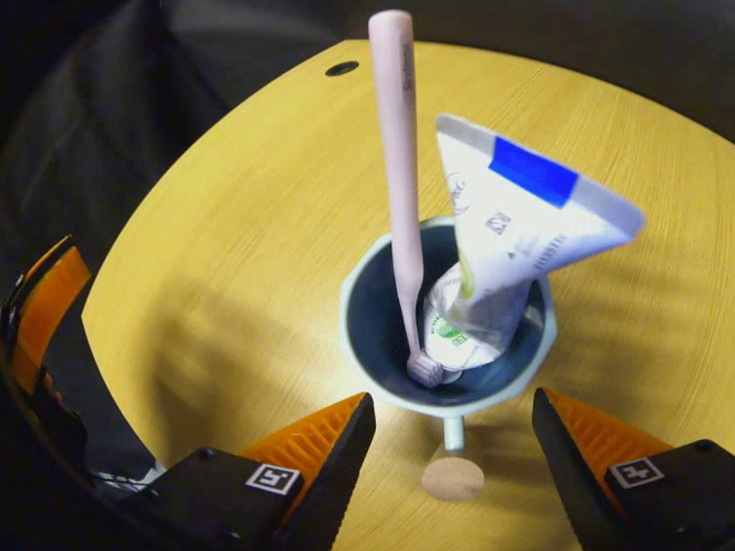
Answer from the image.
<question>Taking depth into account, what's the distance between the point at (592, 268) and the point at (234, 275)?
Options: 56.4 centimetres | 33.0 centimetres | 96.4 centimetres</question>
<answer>33.0 centimetres</answer>
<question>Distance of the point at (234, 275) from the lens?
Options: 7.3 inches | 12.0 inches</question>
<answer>12.0 inches</answer>
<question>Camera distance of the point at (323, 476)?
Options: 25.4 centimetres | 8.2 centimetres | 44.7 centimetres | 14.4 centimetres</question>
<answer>8.2 centimetres</answer>
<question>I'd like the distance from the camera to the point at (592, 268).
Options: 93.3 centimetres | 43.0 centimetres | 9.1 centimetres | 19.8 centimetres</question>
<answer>19.8 centimetres</answer>
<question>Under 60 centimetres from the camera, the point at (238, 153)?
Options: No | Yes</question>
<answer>Yes</answer>
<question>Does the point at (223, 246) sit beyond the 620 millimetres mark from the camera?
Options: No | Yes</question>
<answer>No</answer>
